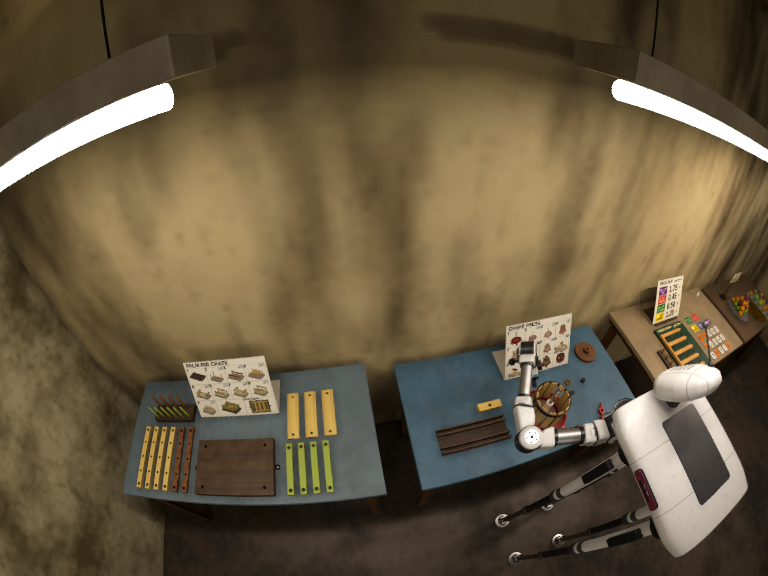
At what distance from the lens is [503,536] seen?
5.022ft

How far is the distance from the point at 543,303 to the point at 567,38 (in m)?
1.285

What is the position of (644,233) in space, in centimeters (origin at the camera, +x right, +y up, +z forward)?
(144.9, 30.3, 139.5)

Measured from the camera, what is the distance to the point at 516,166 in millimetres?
1055

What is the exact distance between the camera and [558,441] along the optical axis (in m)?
0.934

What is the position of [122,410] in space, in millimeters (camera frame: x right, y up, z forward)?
(-1656, -776, 1499)

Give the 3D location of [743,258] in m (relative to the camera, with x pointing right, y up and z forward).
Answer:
(3.795, 0.311, 1.916)

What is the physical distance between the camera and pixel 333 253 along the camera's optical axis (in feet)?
3.891

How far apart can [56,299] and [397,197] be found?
1.700 meters

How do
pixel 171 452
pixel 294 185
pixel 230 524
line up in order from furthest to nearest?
pixel 230 524 → pixel 171 452 → pixel 294 185

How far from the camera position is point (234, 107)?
2.544ft

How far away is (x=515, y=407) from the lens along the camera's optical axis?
1046 millimetres

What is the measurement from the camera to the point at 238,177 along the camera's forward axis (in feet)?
3.030

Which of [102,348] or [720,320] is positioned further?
[720,320]

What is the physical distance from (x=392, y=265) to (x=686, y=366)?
109.8 cm

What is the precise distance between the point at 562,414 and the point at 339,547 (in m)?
1.506

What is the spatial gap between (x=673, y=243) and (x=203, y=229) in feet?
8.344

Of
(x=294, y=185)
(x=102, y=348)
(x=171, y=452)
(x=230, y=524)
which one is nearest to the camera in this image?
(x=294, y=185)

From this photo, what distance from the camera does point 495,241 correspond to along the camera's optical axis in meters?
1.273

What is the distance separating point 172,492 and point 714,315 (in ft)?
12.376

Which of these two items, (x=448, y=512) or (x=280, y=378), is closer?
(x=280, y=378)

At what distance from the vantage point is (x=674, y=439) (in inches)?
22.98

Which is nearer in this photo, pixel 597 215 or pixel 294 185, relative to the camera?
pixel 294 185
